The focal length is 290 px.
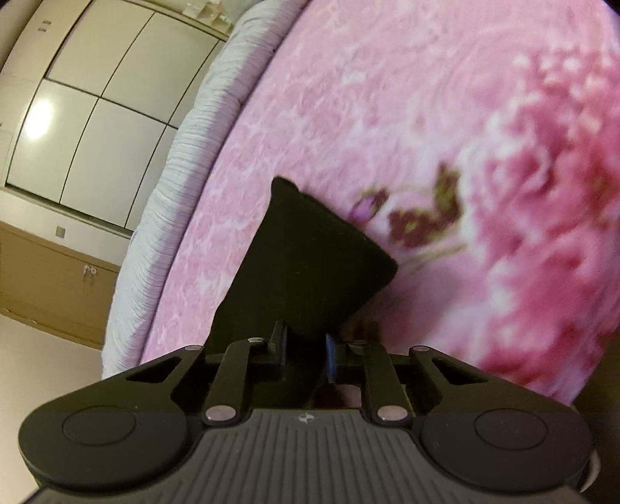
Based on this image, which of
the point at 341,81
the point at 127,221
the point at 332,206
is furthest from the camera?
the point at 127,221

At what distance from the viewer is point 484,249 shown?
5.49 inches

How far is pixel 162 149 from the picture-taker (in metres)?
1.87

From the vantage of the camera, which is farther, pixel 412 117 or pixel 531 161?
pixel 412 117

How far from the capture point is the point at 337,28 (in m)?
0.46

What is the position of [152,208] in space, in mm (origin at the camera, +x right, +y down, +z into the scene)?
(-578, -202, 953)

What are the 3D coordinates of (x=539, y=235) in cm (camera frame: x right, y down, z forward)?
(12.0, -1.4, 11.4)

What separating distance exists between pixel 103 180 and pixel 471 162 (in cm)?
236.5

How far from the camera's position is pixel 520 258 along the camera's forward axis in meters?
0.12

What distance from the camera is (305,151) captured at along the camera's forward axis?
1.233ft

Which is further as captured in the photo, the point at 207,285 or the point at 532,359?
the point at 207,285

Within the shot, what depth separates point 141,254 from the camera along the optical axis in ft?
3.06

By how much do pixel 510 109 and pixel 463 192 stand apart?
2.81 inches

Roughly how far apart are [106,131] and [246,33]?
1539mm

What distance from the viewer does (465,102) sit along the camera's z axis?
0.17 metres

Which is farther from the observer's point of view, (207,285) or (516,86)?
(207,285)

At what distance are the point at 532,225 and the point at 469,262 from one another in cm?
4.3

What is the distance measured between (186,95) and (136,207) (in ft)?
3.11

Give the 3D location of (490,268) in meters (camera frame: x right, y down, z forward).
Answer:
(0.098, 0.003, 0.134)

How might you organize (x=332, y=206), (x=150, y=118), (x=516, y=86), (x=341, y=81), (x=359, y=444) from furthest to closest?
(x=150, y=118)
(x=341, y=81)
(x=332, y=206)
(x=516, y=86)
(x=359, y=444)

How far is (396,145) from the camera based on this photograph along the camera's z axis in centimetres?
22.5

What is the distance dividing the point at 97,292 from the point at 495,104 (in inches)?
106.72

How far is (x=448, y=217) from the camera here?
164mm
